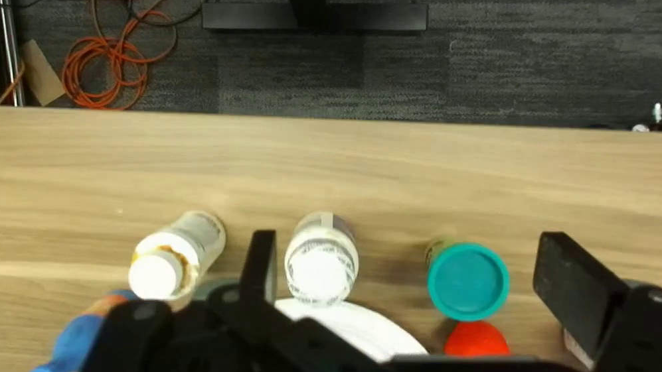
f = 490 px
Can you tell if the purple-labelled bottle at column 320, row 264 is more than 13 cm away from the camera?
A: Yes
B: No
Answer:
A
Compute the depth of pixel column 259, row 36 in camera coordinates.
A: 265.9 cm
B: 136.4 cm
Answer:
B
Give me the range from the camera to pixel column 344, row 141.
A: 17.7 cm
B: 35.2 cm
Answer:
B
pixel column 536, row 310 vs pixel column 229, row 368, which is further away
A: pixel column 536, row 310
B: pixel column 229, row 368
Answer:
A
Could you estimate how far pixel column 324, row 25 is from the camera?
A: 130.8 cm
B: 72.6 cm
Answer:
A
